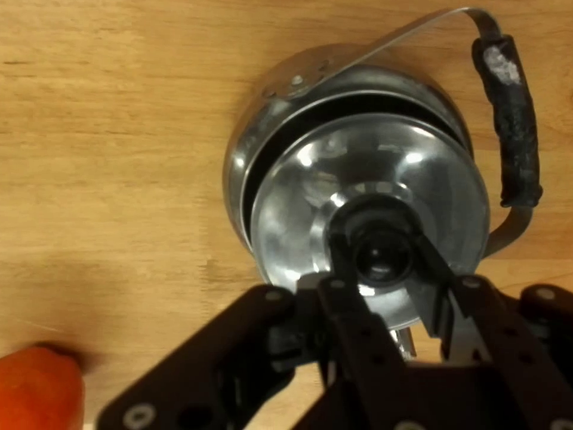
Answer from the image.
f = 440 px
Determine whether the silver teapot at (255, 129) is positioned at a distance of less than 400 millimetres from the camera. Answer: Yes.
How far is the grained wood tabletop at (89, 180) from where the picture was taken? Tell me briefly. Answer: Close to 253 millimetres.
So how far is the grained wood tabletop at (89, 180) from point (18, 21)? Tell me briefly. Answer: Straight line: 83 millimetres.
Please tell me the depth of point (176, 183) as seen from the camera. Tell me briefly. Answer: Point (176, 183) sits about 255 millimetres away.
Please estimate how far the silver lid at (363, 169) lies from the silver teapot at (255, 129). Tell me briefly. Answer: Around 46 millimetres.
I'd like the distance from the camera to the silver lid at (363, 169). Tell me briefly. Answer: 164 millimetres, roughly.
Could you estimate how far point (133, 288) is from the camera? Tell me briefly. Answer: Roughly 290 millimetres from the viewpoint.
